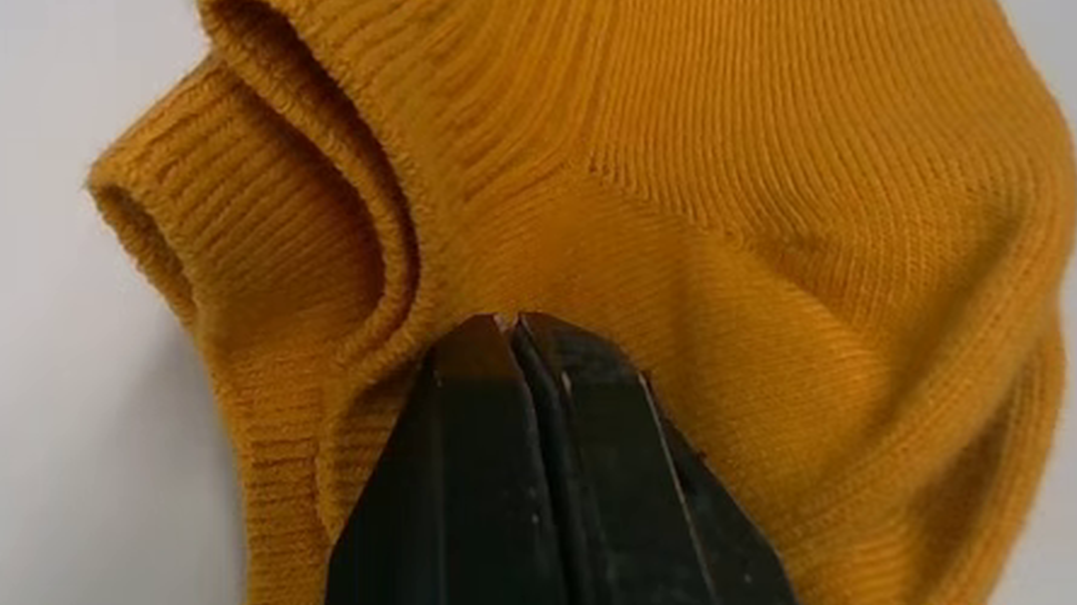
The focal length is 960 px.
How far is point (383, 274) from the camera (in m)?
0.093
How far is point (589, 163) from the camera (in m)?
0.108
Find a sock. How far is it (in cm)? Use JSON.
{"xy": [746, 139], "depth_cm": 10.6}
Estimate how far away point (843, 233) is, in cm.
9.5
